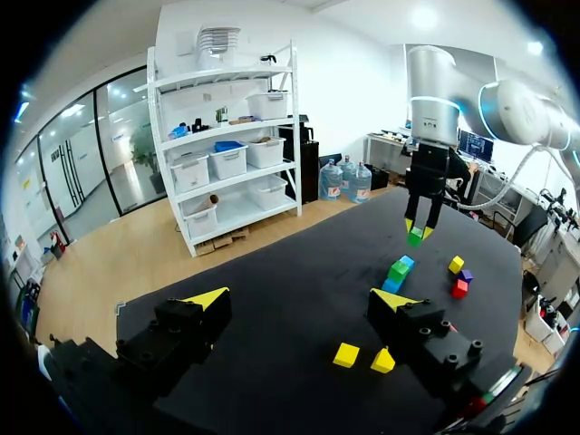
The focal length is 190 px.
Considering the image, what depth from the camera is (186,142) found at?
107.5cm

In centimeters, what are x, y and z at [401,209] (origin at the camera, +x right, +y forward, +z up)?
(37.9, 63.5, 4.4)

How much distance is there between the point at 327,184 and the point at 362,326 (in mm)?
1926

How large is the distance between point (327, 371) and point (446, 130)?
431mm

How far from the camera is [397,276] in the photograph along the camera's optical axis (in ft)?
1.061

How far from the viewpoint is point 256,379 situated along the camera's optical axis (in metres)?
0.213

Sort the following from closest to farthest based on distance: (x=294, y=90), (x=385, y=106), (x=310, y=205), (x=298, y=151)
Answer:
(x=294, y=90)
(x=298, y=151)
(x=310, y=205)
(x=385, y=106)

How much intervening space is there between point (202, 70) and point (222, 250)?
1.471m

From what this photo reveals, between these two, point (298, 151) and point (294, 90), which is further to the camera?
point (298, 151)

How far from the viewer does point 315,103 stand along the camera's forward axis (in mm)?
1948

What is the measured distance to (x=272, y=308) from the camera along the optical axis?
331 mm

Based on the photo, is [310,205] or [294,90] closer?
[294,90]

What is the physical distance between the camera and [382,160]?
279.6cm

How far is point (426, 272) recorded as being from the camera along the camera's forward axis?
0.379m

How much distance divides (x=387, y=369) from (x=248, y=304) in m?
0.274

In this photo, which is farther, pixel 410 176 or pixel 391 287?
pixel 391 287

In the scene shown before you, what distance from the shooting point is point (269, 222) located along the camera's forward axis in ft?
6.055

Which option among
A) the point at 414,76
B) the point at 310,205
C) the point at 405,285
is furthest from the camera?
the point at 310,205

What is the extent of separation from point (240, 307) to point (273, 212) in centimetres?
143.1

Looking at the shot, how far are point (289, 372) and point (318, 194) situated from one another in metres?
2.082

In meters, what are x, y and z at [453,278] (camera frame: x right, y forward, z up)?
(0.388, 0.345, -0.143)

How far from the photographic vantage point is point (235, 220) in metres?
1.584

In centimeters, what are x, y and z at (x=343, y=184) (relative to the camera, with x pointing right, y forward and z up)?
(51.7, 215.6, 43.3)
